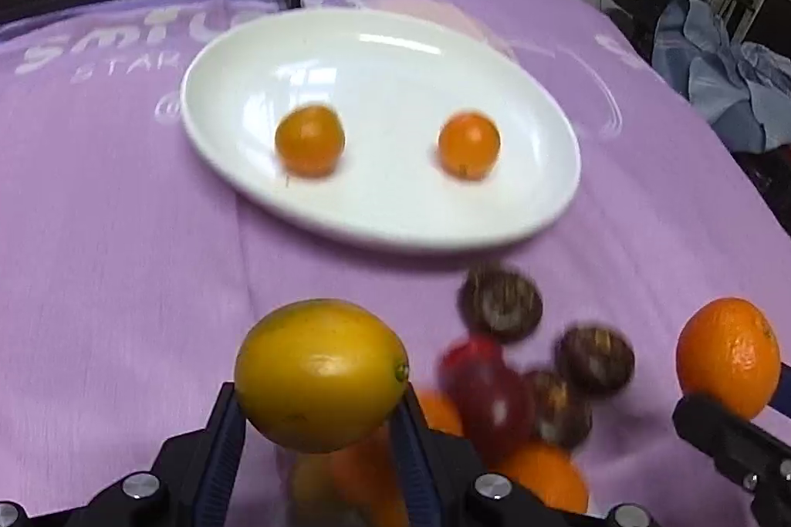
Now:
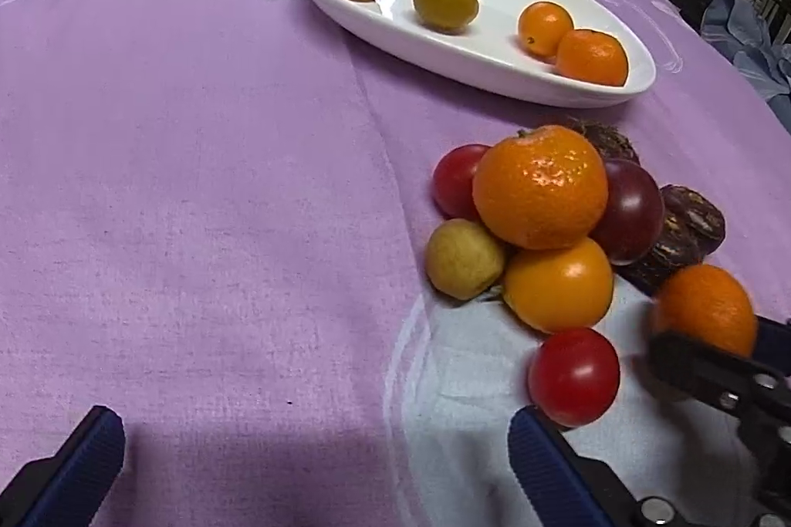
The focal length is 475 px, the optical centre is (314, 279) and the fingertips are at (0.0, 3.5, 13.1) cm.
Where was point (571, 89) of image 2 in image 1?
[461, 247]
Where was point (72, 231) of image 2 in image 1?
out of view
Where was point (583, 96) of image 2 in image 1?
[481, 241]
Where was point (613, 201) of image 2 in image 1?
[478, 414]
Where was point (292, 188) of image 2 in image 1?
[170, 400]
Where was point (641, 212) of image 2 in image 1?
[507, 420]
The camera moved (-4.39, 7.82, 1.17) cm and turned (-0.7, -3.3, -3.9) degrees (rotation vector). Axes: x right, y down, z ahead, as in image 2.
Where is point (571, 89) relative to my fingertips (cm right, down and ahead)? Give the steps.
Same point in image 1: (461, 247)
Lens distortion: too large to triangulate
Estimated depth ≈ 19.4 cm
Right of the camera ≈ 12.5 cm
Down from the camera ≈ -9.3 cm
From the fingertips = (right, down, depth) - fingertips = (12.5, -9.3, 19.4) - (0.0, 3.5, 13.1) = (12.5, -12.8, 6.3) cm
If I closed now, would that point be between the fingertips? no
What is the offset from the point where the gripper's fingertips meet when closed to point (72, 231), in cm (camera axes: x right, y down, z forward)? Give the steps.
Same point in image 1: out of view, so can't triangulate
Estimated depth ≈ 15.9 cm
Right of the camera ≈ -9.0 cm
Down from the camera ≈ -1.8 cm
From the fingertips = (right, down, depth) - fingertips = (-9.0, -1.8, 15.9) - (0.0, 3.5, 13.1) = (-9.0, -5.3, 2.8) cm
If I closed now, would that point be between the fingertips? no
